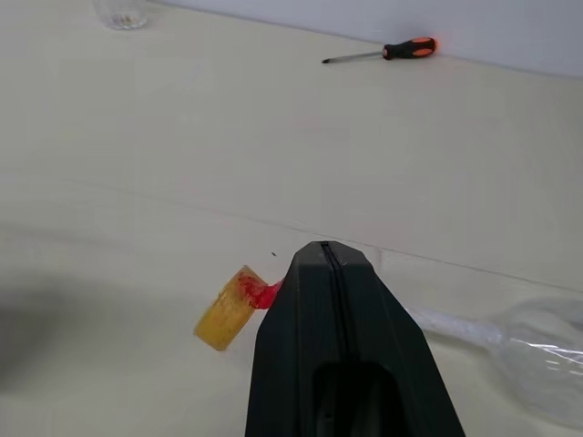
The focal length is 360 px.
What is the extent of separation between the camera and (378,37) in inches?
21.29

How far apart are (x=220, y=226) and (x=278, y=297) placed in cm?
23.4

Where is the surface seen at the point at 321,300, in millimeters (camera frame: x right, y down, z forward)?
(6, 15, 67)

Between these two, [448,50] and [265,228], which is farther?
[448,50]

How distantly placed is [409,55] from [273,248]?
1.259 ft

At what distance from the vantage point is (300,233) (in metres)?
0.308

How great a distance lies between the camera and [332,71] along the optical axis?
49.5 cm

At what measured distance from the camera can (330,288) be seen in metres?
0.070

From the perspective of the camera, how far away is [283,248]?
0.296 m

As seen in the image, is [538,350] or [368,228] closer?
[538,350]

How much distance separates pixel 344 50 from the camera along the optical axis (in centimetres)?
53.6

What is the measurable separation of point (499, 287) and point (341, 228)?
0.436ft

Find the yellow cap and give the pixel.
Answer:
[227,309]

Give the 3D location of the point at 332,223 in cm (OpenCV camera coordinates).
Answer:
(4.0, 0.4, 31.8)

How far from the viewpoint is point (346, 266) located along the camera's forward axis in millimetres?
75

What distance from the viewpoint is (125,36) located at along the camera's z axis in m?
0.492

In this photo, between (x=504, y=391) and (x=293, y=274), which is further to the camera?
(x=504, y=391)
